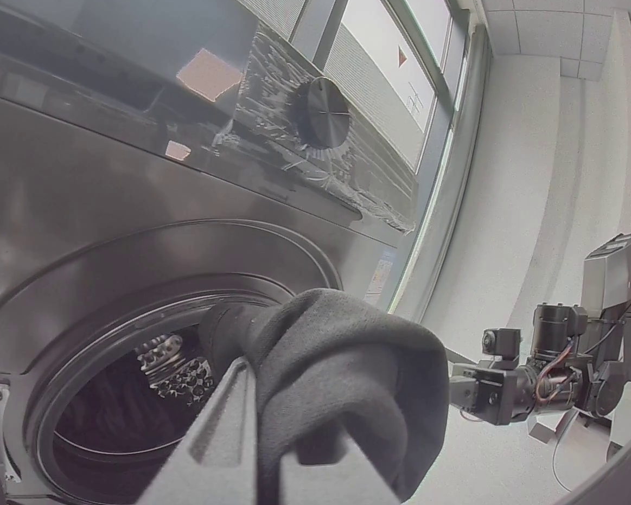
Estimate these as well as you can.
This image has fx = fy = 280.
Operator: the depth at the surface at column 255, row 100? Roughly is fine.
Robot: About 16 cm.
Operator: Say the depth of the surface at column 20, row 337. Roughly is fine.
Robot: About 11 cm.
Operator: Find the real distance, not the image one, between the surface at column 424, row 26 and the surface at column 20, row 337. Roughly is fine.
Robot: About 234 cm.
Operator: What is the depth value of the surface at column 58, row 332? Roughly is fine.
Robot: About 13 cm.
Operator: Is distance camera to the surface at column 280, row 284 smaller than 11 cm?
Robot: No.
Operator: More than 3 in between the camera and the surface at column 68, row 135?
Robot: Yes.
